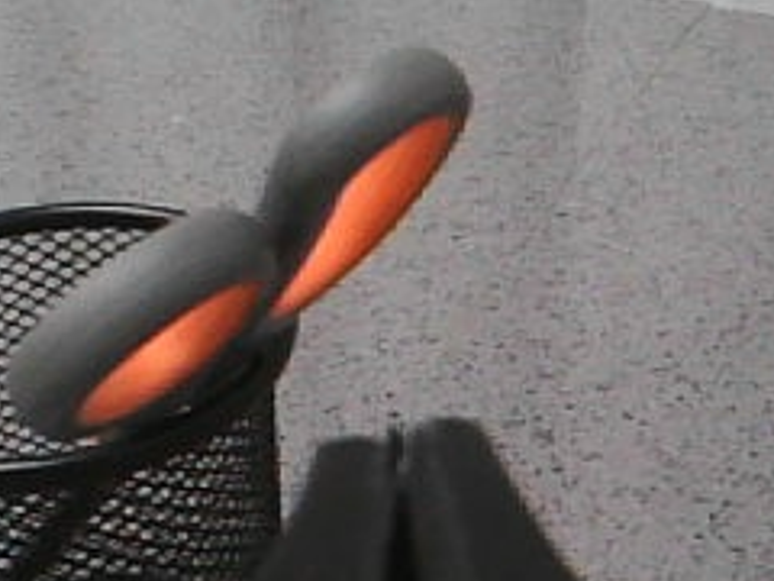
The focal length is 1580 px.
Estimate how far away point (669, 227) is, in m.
0.511
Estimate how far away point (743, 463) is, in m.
0.398
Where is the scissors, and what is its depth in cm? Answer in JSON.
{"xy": [120, 359], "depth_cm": 20.2}
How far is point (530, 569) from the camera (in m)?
0.090
